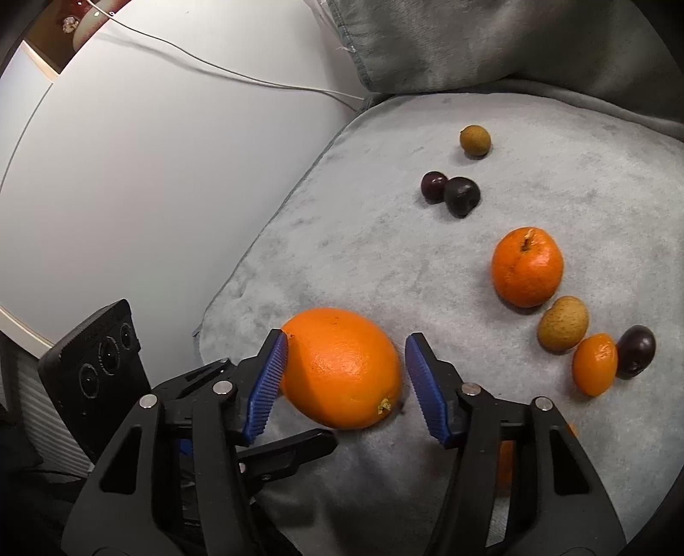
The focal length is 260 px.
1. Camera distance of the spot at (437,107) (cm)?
Approximately 24.4cm.
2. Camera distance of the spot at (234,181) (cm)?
Approximately 29.4cm.
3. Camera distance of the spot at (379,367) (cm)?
Approximately 11.5cm.
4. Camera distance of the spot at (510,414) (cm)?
Approximately 6.1cm.
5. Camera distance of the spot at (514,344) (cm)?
Approximately 10.9cm.
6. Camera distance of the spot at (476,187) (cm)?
Approximately 15.6cm.
